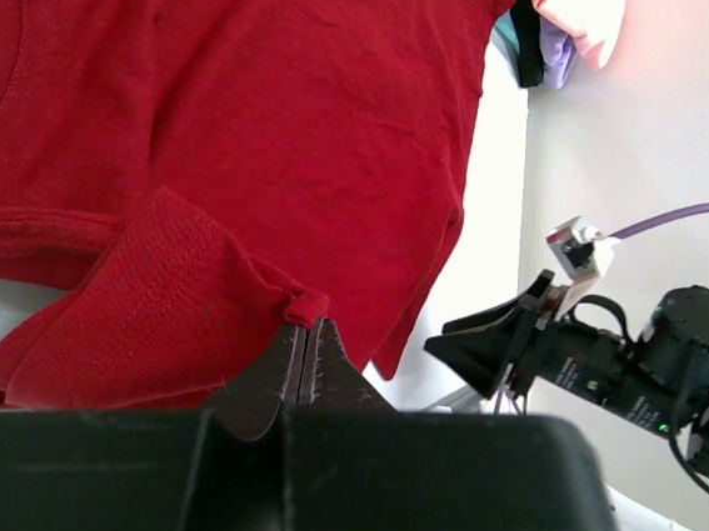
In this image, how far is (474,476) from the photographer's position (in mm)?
32

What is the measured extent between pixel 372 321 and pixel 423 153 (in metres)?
0.184

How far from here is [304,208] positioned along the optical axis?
373 mm

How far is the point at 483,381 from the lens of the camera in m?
0.443

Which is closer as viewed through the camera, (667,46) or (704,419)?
(704,419)

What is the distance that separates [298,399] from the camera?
0.085 metres

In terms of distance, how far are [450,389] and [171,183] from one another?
462 millimetres

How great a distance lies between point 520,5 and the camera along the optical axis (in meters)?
0.639

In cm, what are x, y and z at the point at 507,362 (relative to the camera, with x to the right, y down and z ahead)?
(13.0, 8.3, 42.5)

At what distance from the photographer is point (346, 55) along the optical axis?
0.400 meters

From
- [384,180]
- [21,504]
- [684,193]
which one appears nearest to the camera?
[21,504]

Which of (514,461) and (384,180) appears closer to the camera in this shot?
(514,461)

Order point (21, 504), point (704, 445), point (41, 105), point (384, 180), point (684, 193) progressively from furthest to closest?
1. point (684, 193)
2. point (384, 180)
3. point (704, 445)
4. point (41, 105)
5. point (21, 504)

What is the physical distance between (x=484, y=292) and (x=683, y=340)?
1.148ft

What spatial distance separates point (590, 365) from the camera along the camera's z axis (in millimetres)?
401

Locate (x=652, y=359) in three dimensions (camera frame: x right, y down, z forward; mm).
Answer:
(218, 69, 368)

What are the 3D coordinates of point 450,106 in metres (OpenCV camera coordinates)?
(0.104, -0.173, 0.541)

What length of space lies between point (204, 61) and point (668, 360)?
0.374 metres

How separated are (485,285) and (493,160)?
171 mm

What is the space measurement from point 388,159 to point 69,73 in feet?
0.935

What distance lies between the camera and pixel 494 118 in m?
0.670

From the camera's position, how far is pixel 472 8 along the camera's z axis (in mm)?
579
